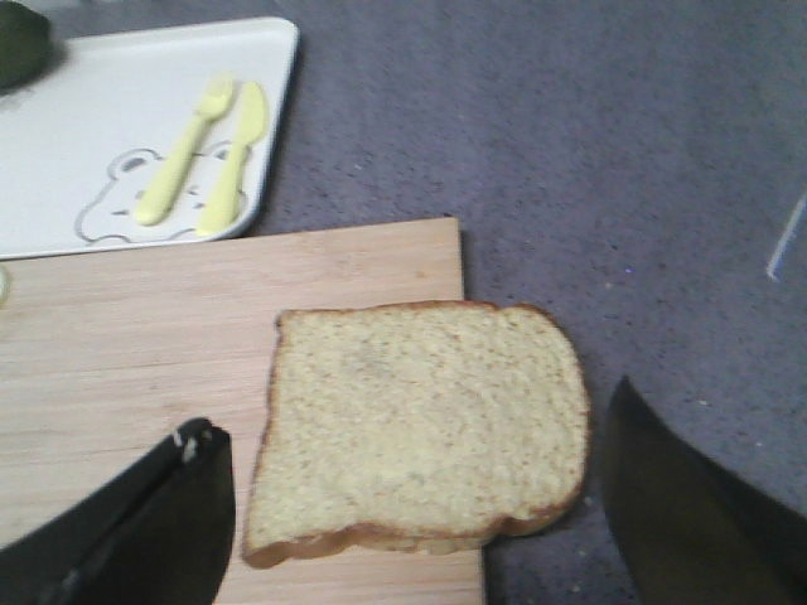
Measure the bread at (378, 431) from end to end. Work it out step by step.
True span ≈ 14.0 cm
Edge pixels: (263, 440), (588, 417)
Span in the image = √((588 − 263)² + (440 − 417)²) = 326 px
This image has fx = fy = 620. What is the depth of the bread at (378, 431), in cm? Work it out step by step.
Depth = focal length × true span ÷ span in the image = 620 × 14.0 ÷ 326 = 26.6 cm
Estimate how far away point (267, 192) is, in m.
0.419
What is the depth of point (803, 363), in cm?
29.6
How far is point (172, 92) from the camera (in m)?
0.503
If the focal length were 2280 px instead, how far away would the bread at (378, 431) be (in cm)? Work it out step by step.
Depth = focal length × true span ÷ span in the image = 2280 × 14.0 ÷ 326 = 97.9 cm
